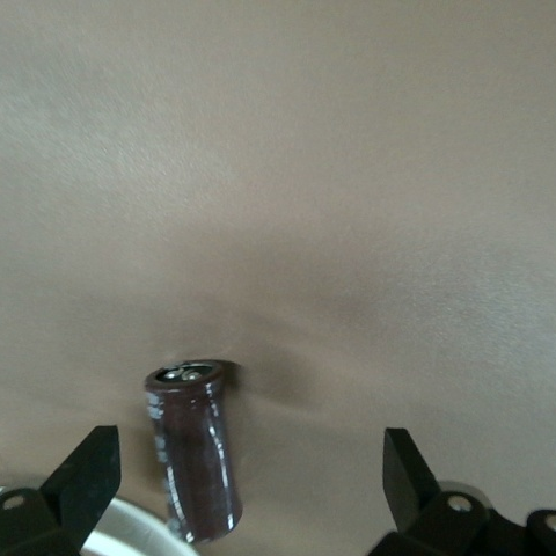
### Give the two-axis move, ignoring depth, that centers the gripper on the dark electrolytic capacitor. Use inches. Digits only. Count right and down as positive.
(-0.9, -1.0)

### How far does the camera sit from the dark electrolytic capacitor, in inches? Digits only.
6.3

